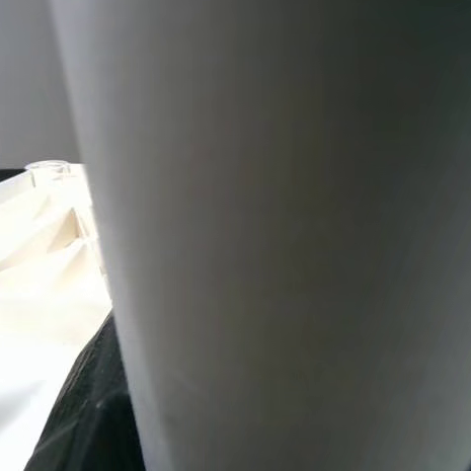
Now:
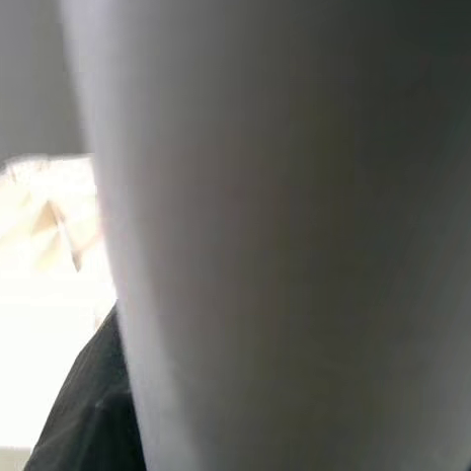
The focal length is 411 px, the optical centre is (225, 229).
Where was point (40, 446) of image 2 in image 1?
on the gripper
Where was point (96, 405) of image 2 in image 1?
on the gripper
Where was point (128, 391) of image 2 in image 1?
on the gripper
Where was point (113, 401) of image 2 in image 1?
on the gripper
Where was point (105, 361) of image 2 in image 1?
on the gripper
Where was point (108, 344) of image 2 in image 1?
on the gripper
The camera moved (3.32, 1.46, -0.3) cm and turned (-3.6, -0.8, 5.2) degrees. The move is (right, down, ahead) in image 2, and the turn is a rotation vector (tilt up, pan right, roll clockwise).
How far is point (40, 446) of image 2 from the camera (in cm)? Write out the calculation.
In image 1: it moves with the camera, so can't triangulate
Depth by eye ~ 5.8 cm
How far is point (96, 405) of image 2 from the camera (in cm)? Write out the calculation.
In image 1: it moves with the camera, so can't triangulate
Depth by eye ~ 5.4 cm
